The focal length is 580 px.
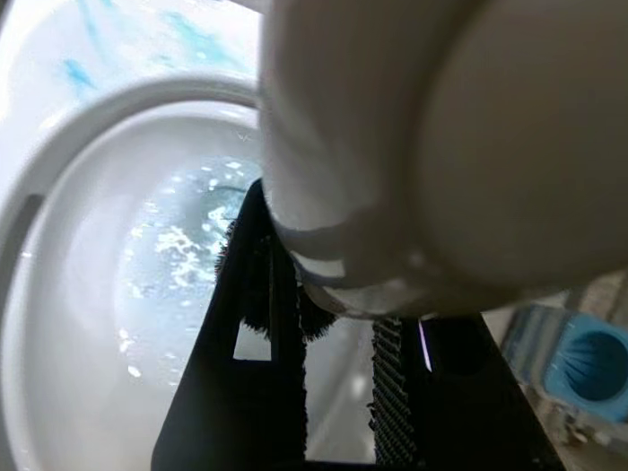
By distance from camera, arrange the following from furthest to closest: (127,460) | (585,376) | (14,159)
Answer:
(585,376), (127,460), (14,159)

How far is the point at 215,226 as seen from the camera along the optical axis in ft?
1.988

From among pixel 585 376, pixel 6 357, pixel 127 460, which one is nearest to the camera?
pixel 6 357

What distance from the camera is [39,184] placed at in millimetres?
438

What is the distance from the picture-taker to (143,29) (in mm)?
408

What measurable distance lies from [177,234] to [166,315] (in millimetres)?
81

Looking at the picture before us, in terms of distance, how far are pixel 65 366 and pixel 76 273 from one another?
0.084m

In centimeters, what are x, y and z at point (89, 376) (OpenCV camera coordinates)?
(-20.8, 13.0, 52.1)

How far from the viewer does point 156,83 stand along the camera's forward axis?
420mm

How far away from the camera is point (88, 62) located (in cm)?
40.5

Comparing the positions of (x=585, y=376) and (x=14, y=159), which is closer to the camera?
(x=14, y=159)

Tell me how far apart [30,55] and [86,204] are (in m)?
0.145

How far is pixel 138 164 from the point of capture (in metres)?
0.513

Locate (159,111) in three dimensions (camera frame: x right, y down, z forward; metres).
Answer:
(-0.128, -0.102, 0.467)

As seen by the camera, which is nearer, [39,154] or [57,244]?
[39,154]

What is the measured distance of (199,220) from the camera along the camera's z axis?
596 millimetres

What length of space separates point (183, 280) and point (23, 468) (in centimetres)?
21.7

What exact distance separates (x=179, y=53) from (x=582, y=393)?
22.73 inches

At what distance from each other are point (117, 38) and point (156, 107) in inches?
2.68

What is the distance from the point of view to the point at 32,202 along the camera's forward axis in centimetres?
44.1

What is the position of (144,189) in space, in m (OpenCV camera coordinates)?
(-0.161, -0.044, 0.537)

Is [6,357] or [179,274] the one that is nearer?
[6,357]

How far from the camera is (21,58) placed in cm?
40.2
